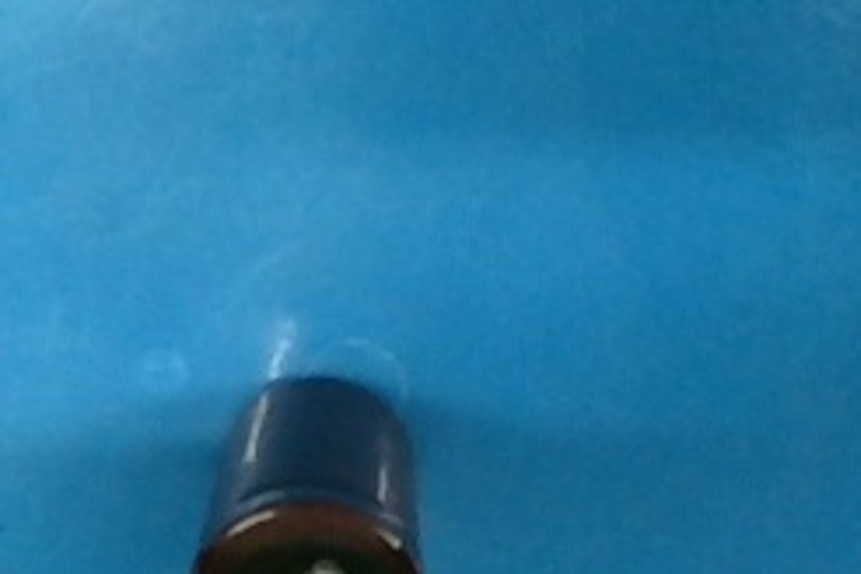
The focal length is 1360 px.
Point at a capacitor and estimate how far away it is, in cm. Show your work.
Location: (309, 558)
Opposite edges: (201, 549), (418, 549)
Size in pixels = 418 − 201 = 217 px
Physical size ≈ 2.6 cm
Depth = focal length × physical size ÷ size in pixels = 1360 × 2.6 ÷ 217 = 16.3 cm
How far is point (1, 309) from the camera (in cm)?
20.5
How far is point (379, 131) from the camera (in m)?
0.201
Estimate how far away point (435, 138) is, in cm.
20.1
